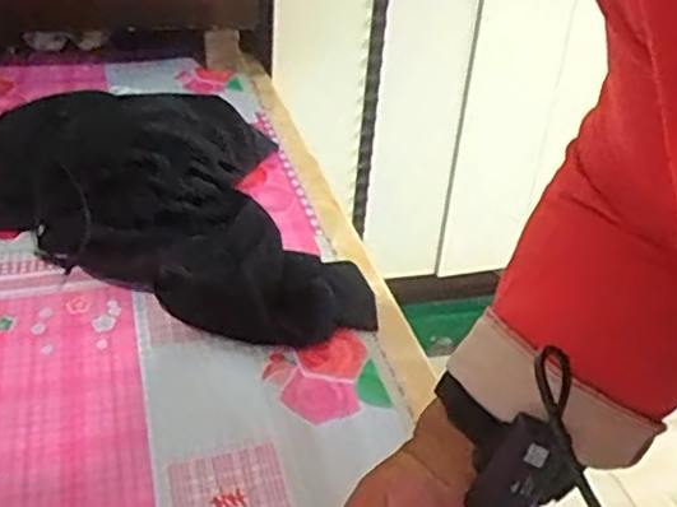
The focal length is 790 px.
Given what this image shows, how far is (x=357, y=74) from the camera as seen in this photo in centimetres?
135.8

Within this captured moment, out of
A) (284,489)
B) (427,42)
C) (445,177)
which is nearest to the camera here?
(284,489)

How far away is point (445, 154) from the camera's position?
1.50m

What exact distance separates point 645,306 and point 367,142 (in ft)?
3.36

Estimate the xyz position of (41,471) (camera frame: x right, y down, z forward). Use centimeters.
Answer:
(-23.0, 16.9, 61.0)

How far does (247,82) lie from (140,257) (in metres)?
0.54

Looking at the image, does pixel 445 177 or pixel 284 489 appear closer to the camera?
pixel 284 489

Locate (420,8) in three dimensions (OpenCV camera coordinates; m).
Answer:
(0.136, -0.408, 1.320)

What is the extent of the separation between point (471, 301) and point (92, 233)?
1.00 m

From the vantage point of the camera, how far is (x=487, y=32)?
1.38 metres

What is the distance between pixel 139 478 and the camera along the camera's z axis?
610mm

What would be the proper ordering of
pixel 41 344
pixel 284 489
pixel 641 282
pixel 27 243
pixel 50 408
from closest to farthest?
pixel 641 282
pixel 284 489
pixel 50 408
pixel 41 344
pixel 27 243

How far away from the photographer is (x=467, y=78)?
142.7 centimetres

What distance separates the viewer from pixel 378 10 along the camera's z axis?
4.266 feet

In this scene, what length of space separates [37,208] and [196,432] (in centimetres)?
40.8

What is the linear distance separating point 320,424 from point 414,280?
38.70 inches

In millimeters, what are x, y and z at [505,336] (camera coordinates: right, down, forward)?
(102, 51, 483)

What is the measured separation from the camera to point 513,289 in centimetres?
49.0

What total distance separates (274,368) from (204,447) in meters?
0.11

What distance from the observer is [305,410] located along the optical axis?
0.68m

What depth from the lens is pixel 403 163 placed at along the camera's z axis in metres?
1.49

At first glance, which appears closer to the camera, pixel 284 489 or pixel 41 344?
pixel 284 489

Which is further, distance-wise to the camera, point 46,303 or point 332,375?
point 46,303
